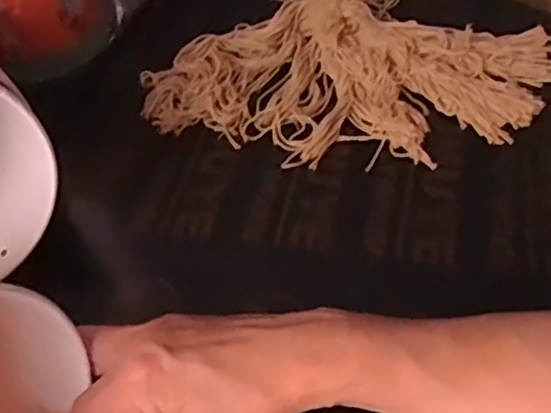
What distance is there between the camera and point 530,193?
0.444 m

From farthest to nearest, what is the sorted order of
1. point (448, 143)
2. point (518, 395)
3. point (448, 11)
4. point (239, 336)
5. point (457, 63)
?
point (448, 11) → point (457, 63) → point (448, 143) → point (239, 336) → point (518, 395)

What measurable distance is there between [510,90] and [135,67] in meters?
0.344

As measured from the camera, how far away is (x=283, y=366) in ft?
0.995

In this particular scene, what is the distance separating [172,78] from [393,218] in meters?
0.231

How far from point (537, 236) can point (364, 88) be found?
0.603ft

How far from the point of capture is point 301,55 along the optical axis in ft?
1.847

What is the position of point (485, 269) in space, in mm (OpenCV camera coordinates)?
(134, 40, 411)

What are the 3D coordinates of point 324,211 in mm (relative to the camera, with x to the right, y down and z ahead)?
(34, 3, 456)

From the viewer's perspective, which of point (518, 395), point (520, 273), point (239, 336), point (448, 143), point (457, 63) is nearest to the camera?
point (518, 395)

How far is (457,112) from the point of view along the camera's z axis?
0.496 m

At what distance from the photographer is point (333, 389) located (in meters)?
0.304

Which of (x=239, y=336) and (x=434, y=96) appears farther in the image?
(x=434, y=96)

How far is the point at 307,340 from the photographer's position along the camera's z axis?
12.18 inches

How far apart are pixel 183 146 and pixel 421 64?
20.1cm

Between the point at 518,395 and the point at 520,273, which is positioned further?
the point at 520,273

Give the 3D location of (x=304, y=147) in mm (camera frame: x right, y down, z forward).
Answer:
(22, -44, 485)

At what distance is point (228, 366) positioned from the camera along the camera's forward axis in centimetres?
30.5

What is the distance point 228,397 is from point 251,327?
36mm

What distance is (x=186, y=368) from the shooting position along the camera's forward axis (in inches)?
11.97

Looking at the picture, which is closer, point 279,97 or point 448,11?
point 279,97

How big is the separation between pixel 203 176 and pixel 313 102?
112 millimetres

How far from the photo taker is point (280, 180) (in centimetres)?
48.0
